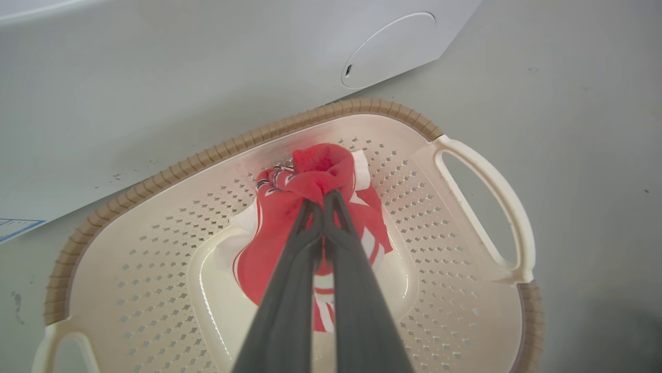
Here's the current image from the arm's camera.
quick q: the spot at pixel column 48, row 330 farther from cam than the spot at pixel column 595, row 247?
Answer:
No.
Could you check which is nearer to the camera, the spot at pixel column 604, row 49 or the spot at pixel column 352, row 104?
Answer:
The spot at pixel column 352, row 104.
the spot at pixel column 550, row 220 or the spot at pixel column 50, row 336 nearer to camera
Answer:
The spot at pixel column 50, row 336.
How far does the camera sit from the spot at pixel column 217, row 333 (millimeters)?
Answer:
283 millimeters.
